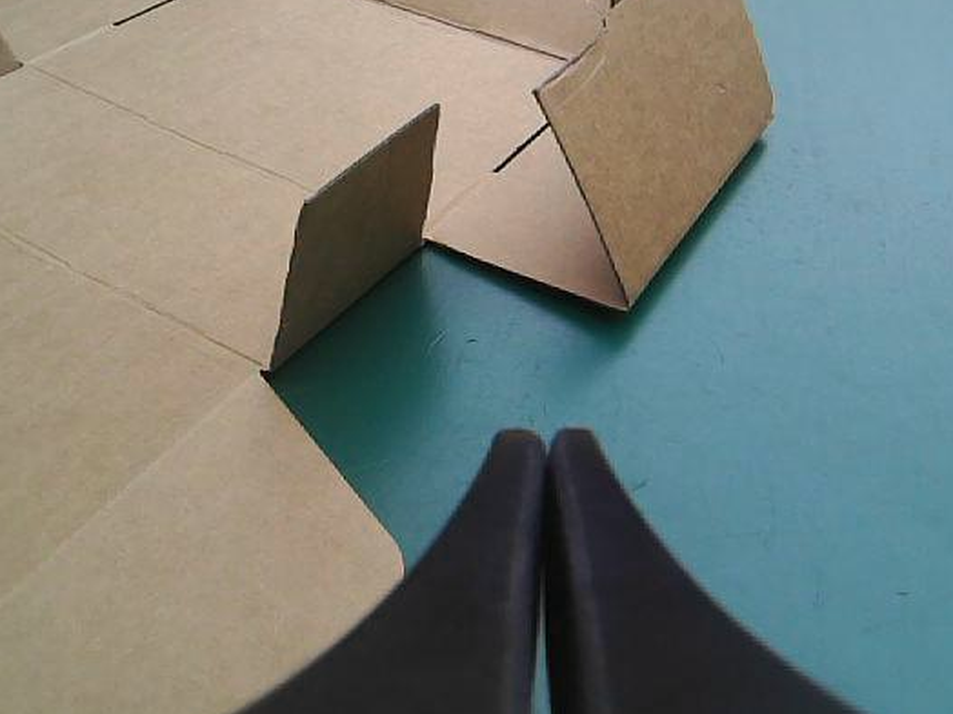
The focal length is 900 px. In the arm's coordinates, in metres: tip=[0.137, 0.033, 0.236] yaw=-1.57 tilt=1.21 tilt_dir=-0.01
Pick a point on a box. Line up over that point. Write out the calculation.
Box: at (175, 173)
Going straight down, the gripper lands: below the image
Offset right in the image ≈ -0.170 m
Offset up in the image ≈ 0.279 m
Image right, in the arm's axes = (cos(yaw), sin(yaw)) = (cos(-1.57), sin(-1.57)) = (0.001, -1.000)
Image up, in the arm's axes = (-sin(yaw), cos(yaw)) = (1.000, 0.001)
Move = offset right * image right + offset up * image up = -0.170 * (0.001, -1.000) + 0.279 * (1.000, 0.001) = (0.279, 0.170) m
Target = tip + move = (0.137, 0.033) + (0.279, 0.170) = (0.416, 0.203) m
Length of the move = sqrt(0.279^2 + 0.170^2) = 0.327 m
Already lined up (within 0.02 m)? 0.327 >= 0.02, so no
